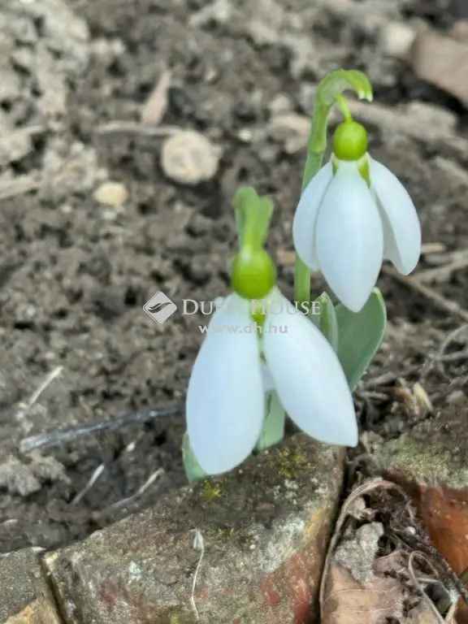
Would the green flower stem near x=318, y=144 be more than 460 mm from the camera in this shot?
nope
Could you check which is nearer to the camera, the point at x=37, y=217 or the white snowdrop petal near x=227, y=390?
the white snowdrop petal near x=227, y=390
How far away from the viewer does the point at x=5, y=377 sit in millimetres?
around 256 mm
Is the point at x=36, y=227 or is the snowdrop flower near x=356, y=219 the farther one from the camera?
the point at x=36, y=227
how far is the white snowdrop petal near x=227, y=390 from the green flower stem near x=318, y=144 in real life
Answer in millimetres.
around 37 mm
